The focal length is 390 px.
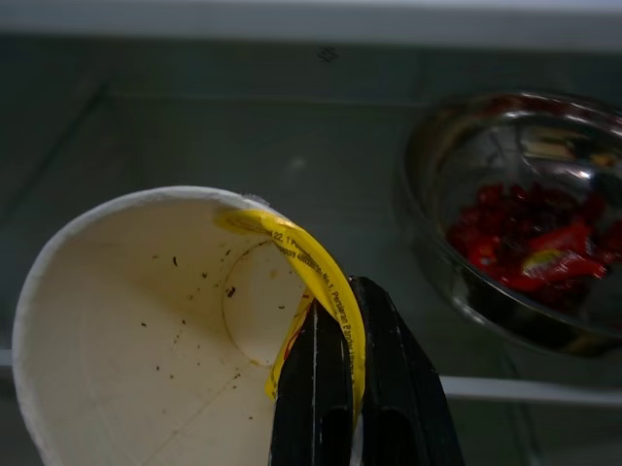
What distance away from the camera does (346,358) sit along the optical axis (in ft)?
0.240

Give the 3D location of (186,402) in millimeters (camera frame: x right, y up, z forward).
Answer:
(-39, -55, 124)

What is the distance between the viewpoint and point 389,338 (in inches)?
2.97

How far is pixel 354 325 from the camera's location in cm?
7.4

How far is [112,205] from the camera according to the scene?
3.09 inches

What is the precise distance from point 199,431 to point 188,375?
18 mm

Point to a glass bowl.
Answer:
(526,213)

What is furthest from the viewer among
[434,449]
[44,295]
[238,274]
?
[238,274]

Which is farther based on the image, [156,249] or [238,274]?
[238,274]

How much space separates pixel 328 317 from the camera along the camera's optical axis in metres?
0.079

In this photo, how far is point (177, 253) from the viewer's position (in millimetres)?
119

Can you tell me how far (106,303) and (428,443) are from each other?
0.087m

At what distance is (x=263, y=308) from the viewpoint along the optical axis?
15.6 centimetres

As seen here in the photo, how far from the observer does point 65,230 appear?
0.264 ft

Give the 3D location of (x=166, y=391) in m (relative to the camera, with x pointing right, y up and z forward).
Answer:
(-0.044, -0.050, 0.121)

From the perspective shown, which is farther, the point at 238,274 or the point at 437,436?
the point at 238,274

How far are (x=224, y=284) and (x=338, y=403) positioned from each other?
9.7 centimetres

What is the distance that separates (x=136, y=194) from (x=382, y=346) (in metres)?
0.056
